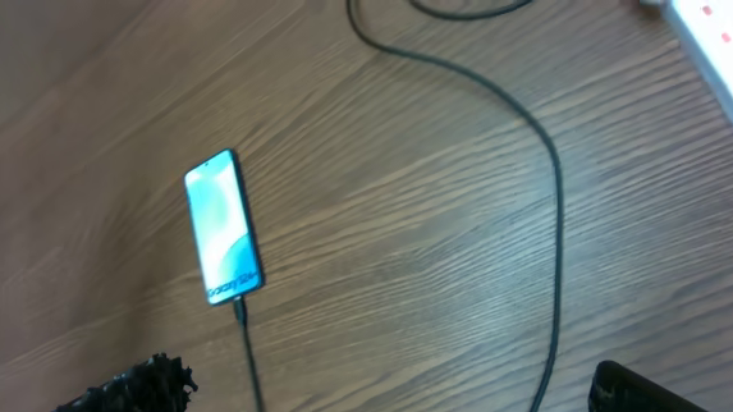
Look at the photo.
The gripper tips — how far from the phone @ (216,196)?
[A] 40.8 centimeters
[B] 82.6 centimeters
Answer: [A]
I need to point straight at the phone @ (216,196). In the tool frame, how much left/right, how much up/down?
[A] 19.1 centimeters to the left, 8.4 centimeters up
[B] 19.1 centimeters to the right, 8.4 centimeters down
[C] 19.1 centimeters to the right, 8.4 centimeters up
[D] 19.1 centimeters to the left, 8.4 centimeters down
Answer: [D]
